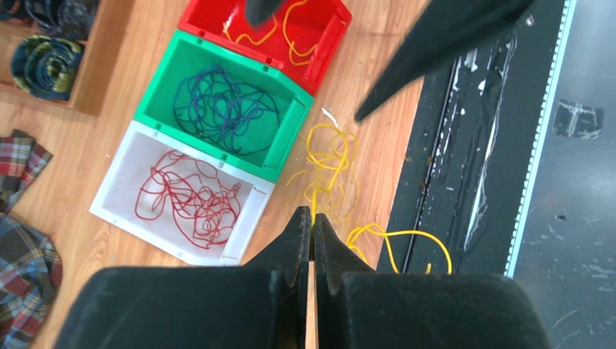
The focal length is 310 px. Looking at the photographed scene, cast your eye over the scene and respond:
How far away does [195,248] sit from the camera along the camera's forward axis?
14.50 inches

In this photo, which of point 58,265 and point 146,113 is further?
point 58,265

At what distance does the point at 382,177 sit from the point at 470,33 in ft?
1.007

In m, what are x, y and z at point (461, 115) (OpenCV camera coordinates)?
(0.198, -0.083, 0.417)

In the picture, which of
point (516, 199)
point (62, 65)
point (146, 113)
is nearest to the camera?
point (146, 113)

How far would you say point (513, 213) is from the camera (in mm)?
400

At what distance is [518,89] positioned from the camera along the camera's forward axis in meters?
0.411

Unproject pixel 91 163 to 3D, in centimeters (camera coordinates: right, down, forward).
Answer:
(-32.4, -2.1, 45.3)

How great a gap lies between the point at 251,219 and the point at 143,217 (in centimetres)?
13.7

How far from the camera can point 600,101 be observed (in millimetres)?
401

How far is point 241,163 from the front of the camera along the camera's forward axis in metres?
0.359

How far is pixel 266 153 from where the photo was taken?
42.8cm

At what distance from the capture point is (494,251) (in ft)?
1.306

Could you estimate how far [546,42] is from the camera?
1.352ft

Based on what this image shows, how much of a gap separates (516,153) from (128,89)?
0.546 metres

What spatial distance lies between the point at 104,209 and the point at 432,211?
0.404m

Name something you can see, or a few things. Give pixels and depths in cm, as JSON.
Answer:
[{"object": "black rail", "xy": [465, 145], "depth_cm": 41.3}, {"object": "white bin", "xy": [120, 200], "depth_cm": 38.2}, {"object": "red bin", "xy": [328, 40], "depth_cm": 39.8}, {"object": "green bin", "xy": [282, 142], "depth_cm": 39.3}]
